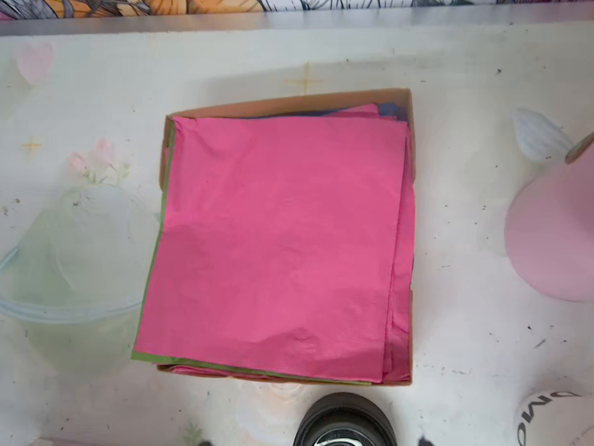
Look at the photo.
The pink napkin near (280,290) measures 21.8 cm across.
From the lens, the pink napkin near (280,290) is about 27.4 cm away.
